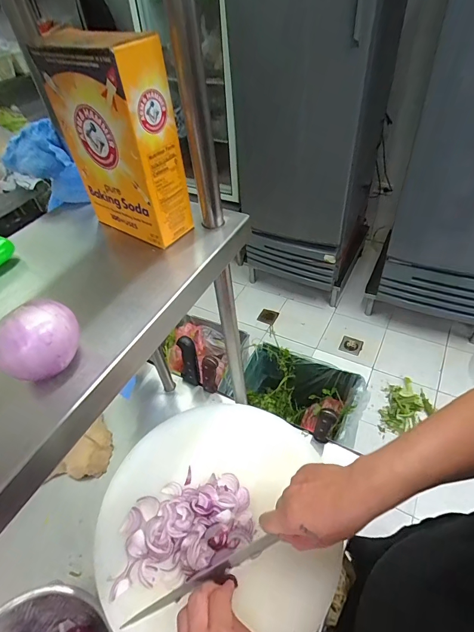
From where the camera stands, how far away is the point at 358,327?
1.950m

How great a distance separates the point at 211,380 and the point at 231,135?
65.65 inches

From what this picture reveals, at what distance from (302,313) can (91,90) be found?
1.836 m

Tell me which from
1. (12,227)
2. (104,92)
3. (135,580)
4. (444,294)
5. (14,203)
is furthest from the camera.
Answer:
(12,227)

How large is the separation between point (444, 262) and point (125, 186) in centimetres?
152.1

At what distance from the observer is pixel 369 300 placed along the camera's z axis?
192.9cm

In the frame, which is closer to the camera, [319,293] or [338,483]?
[338,483]

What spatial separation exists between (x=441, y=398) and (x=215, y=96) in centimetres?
191.6

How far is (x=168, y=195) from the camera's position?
346 mm

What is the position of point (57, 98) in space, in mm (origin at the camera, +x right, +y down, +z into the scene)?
(-165, -201, 324)

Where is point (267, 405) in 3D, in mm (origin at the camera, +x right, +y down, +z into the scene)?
(97, 287, 1131)

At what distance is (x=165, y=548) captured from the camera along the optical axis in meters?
0.496

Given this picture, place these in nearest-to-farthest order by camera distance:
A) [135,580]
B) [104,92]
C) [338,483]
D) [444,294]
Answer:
1. [104,92]
2. [338,483]
3. [135,580]
4. [444,294]

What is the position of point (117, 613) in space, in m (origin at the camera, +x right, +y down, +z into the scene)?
(-0.155, 0.385, 0.455)

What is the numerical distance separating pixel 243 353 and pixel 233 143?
4.591 ft

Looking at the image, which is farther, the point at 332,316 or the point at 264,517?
the point at 332,316

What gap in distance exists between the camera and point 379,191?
227.3cm

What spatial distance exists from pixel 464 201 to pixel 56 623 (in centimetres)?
157.8

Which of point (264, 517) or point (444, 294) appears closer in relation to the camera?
point (264, 517)

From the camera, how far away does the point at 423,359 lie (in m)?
1.782

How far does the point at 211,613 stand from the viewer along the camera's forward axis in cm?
39.2

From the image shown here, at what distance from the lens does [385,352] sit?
1817 millimetres

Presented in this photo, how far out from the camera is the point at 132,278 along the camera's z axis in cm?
50.1
